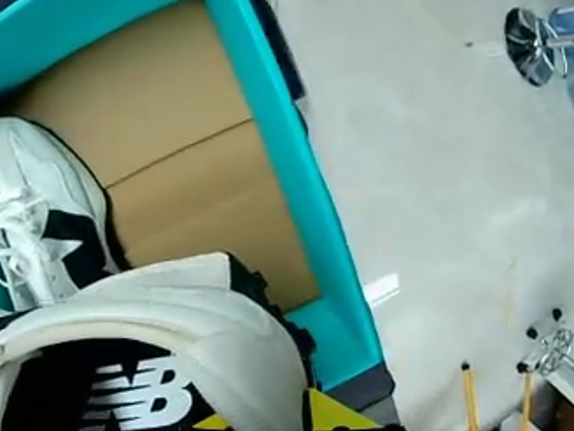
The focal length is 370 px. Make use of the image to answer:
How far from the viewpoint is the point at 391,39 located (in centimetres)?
117.3

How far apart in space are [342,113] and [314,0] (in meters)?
0.406

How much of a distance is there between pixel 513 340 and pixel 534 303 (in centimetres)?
23.3

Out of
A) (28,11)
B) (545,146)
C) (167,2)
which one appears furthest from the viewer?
(545,146)

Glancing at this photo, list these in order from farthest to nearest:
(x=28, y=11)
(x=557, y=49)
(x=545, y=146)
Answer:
(x=545, y=146)
(x=557, y=49)
(x=28, y=11)

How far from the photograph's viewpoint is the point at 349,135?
121.0 cm

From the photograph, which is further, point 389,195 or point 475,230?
point 475,230

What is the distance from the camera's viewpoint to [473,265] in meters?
1.453

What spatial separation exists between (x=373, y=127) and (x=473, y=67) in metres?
0.542

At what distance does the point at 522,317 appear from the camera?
63.85 inches

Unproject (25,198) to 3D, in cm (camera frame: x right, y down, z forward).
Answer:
(-21.6, -2.0, 24.9)

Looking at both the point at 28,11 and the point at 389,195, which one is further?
the point at 389,195

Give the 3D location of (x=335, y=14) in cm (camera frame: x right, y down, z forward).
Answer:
(15.9, -68.6, 111.3)

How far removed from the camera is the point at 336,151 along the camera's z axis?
1210mm

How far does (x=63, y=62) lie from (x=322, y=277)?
1.133ft

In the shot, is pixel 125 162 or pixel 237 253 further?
pixel 237 253

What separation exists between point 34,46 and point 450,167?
1.381 metres

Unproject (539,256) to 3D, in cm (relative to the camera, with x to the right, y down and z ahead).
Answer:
(129.9, 17.6, 156.2)

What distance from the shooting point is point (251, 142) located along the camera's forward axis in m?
0.356

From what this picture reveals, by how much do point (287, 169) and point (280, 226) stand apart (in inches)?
3.80

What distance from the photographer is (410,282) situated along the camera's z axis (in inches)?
54.75

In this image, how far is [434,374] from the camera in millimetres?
1543

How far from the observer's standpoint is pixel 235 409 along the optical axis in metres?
0.082
